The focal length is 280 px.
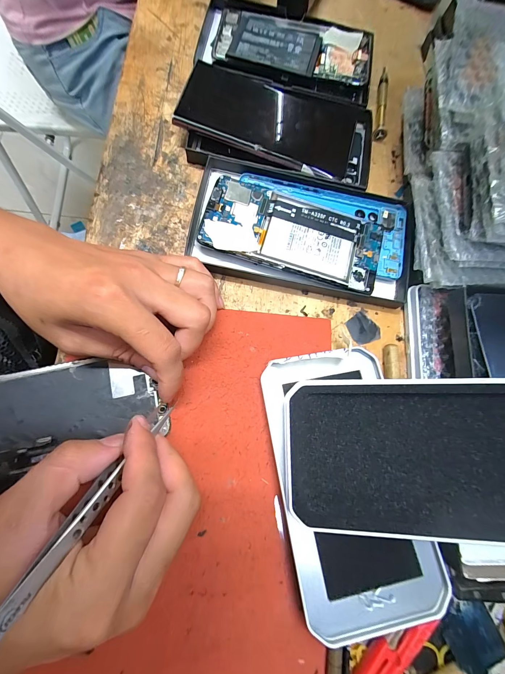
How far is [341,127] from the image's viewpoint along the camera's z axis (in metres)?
0.264

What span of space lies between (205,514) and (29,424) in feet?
0.442

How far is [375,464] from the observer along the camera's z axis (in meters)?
0.183

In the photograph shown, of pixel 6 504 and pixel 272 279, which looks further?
pixel 272 279

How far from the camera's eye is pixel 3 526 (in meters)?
0.124

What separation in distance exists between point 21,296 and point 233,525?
0.654 ft

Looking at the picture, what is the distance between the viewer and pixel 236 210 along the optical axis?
9.33 inches

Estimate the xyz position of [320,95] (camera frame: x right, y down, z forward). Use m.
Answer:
(0.066, -0.234, 0.273)

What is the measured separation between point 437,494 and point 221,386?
156mm

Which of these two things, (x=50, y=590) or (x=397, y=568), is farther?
(x=397, y=568)

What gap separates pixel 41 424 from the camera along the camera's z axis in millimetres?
192

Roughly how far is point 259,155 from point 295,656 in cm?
37.4

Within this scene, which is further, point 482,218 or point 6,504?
point 482,218

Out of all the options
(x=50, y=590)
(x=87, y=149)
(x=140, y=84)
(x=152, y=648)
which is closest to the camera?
(x=50, y=590)

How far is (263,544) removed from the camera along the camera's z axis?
191 millimetres

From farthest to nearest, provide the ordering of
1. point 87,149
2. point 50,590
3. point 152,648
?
1. point 87,149
2. point 152,648
3. point 50,590

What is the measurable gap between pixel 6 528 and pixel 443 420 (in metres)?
0.241

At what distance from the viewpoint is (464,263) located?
19.7cm

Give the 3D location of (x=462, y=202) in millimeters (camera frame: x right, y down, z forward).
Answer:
(148, -95, 198)

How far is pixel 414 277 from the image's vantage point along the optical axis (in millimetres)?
238

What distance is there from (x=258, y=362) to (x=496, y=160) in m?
0.196

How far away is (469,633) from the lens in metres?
0.184

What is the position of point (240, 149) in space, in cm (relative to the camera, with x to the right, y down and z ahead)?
(-1.0, -16.6, 24.9)
